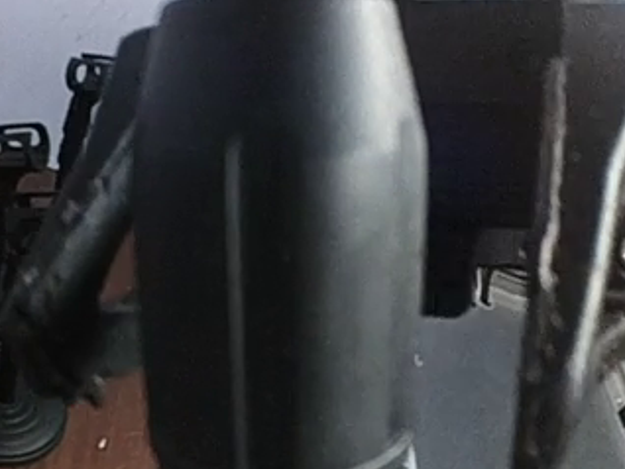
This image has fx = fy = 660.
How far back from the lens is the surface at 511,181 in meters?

0.134

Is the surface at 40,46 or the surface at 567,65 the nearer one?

surface at 567,65

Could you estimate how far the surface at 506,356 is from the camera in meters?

0.859

